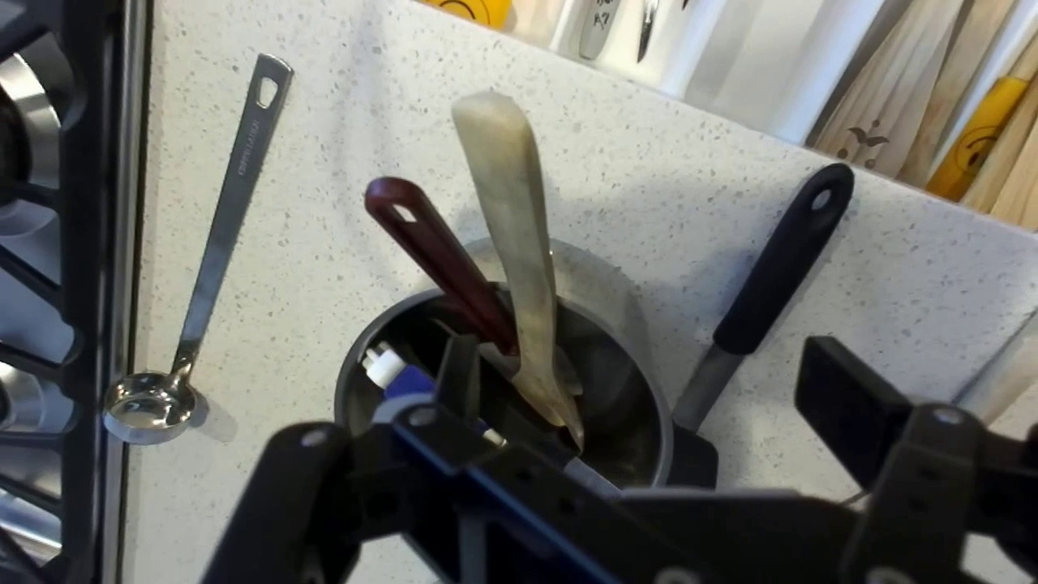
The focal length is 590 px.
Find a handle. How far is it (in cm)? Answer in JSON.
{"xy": [812, 216], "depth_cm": 31.9}
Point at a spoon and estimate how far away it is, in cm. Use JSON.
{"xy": [152, 400], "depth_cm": 43.3}
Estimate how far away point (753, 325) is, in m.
0.353
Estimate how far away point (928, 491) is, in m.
0.088
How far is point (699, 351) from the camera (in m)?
0.380
